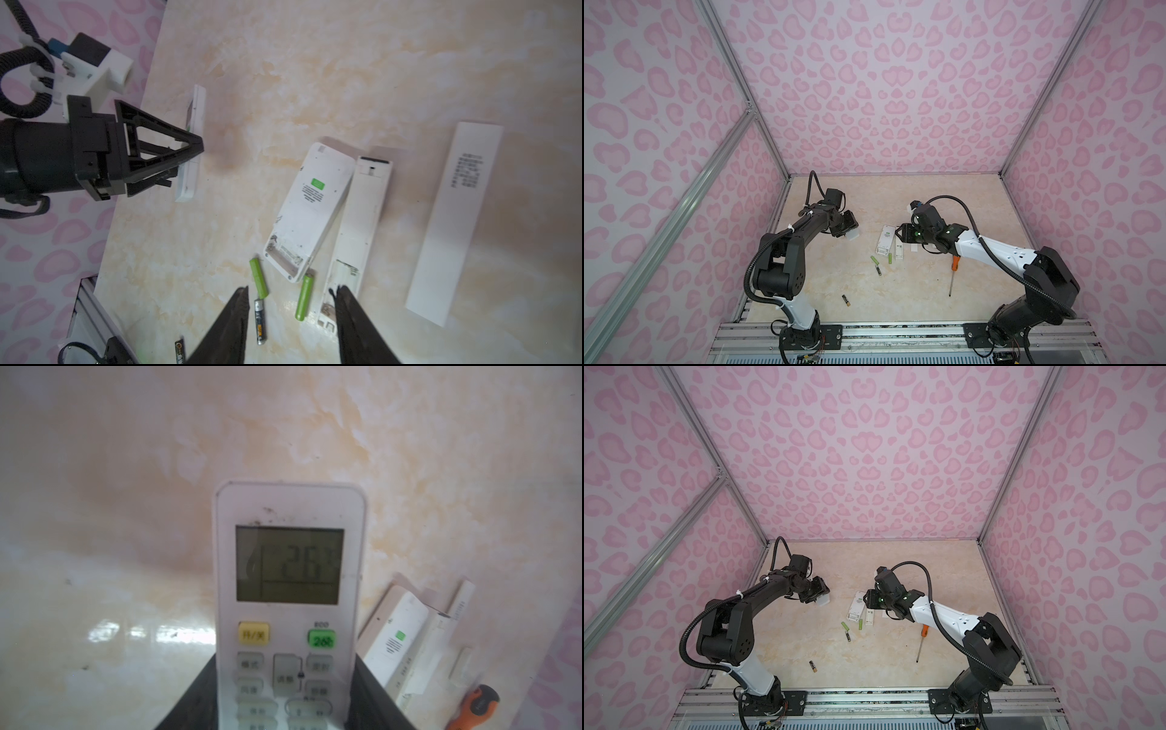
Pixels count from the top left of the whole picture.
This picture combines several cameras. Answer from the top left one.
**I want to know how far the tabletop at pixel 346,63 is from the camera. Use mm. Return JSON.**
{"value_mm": 233}

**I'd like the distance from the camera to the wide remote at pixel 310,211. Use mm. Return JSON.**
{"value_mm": 210}

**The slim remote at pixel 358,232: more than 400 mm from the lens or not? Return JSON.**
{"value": false}

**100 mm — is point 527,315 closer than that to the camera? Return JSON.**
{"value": false}

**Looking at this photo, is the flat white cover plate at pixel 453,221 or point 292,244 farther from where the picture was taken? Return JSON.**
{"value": "point 292,244"}

